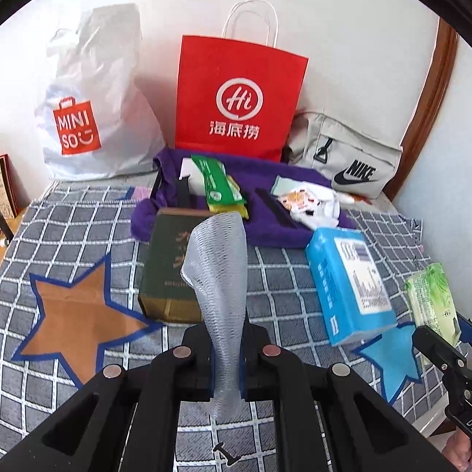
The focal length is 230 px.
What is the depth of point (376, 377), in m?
0.216
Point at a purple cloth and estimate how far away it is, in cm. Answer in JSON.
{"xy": [253, 174], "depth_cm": 44.6}
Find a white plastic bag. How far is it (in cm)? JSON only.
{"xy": [98, 127], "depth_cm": 27.3}
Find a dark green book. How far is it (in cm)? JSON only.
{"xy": [165, 297], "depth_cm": 19.3}
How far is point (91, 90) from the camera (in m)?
0.222
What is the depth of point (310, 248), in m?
0.319
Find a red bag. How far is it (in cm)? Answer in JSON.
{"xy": [238, 91], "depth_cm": 33.1}
